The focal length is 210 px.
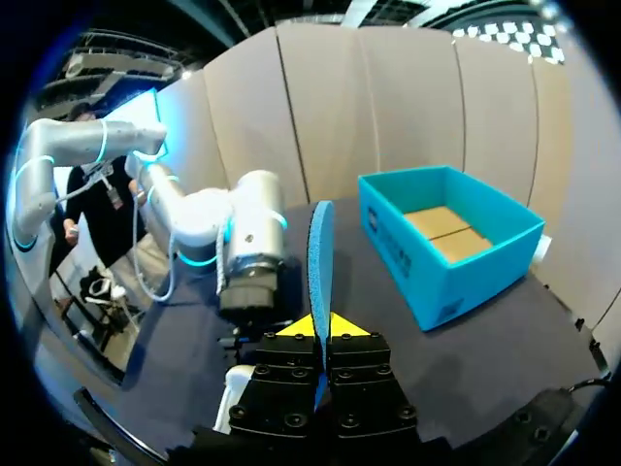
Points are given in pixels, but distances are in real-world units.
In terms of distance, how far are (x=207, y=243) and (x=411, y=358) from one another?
1.200ft

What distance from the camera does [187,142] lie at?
1395 mm

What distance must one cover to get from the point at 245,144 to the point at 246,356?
157.5 centimetres

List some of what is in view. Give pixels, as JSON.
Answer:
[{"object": "insole", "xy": [319, 258]}]

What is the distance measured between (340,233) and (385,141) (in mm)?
1319

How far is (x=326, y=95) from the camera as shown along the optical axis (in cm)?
122.0

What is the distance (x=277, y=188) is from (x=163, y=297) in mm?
408

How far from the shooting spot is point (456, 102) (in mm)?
1127

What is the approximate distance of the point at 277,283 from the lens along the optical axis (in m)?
0.249

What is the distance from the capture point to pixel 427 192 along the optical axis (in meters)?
0.550

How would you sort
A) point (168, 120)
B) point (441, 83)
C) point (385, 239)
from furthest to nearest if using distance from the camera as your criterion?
point (168, 120), point (441, 83), point (385, 239)

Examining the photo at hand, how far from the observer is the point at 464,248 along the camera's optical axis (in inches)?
16.04

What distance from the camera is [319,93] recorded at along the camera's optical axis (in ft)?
3.926

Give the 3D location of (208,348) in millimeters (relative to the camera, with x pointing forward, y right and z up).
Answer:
(300, -219, -206)

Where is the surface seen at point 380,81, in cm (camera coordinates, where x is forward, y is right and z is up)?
(121.0, 44.4, 123.9)

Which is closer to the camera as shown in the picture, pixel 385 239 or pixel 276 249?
pixel 276 249

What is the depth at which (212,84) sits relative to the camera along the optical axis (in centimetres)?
116.0

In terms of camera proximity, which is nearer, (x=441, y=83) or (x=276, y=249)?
(x=276, y=249)
